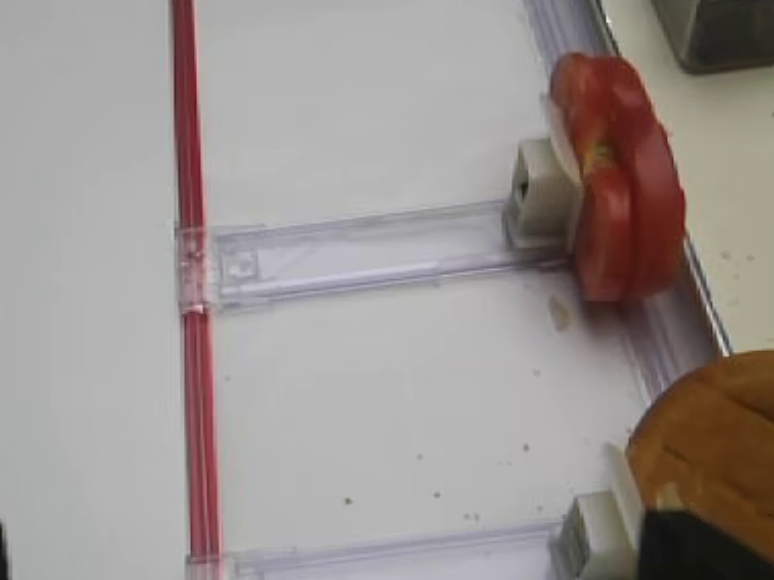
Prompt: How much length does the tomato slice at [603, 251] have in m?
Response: 0.046 m

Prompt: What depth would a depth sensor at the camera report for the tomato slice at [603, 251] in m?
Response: 0.338 m

